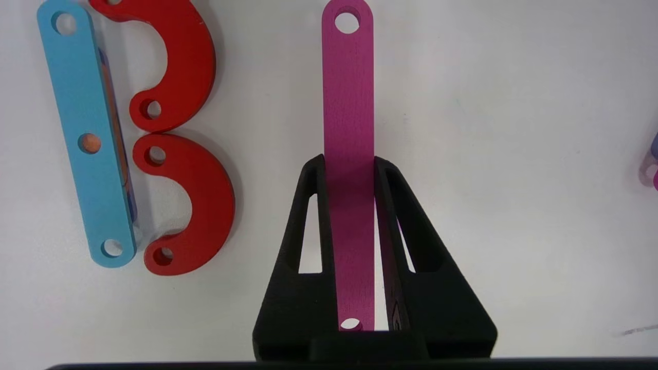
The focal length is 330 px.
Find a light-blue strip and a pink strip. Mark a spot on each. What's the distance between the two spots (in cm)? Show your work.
Light-blue strip: pixel (85, 133), depth ≈ 14.8 cm
Pink strip: pixel (349, 102), depth ≈ 12.3 cm
Gap in the image plane ≈ 11.8 cm
Depth gap = 14.8 − 12.3 = 2.5 cm
Distance = √(gap in the image plane² + depth gap²) = √(11.8² + 2.5²) = 12.1 cm
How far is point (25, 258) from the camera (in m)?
0.17
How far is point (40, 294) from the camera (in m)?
0.17
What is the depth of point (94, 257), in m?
0.16
